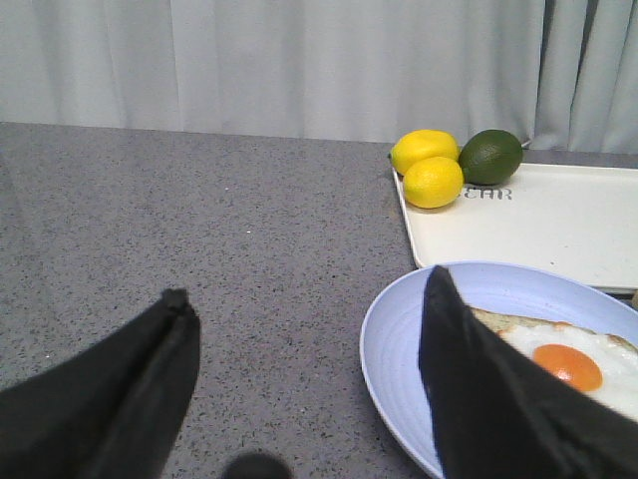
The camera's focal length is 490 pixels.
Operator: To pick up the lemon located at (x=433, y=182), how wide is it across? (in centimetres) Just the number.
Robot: 6.5
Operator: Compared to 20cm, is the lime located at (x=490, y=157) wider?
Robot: no
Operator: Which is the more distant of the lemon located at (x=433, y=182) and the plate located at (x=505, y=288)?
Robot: lemon
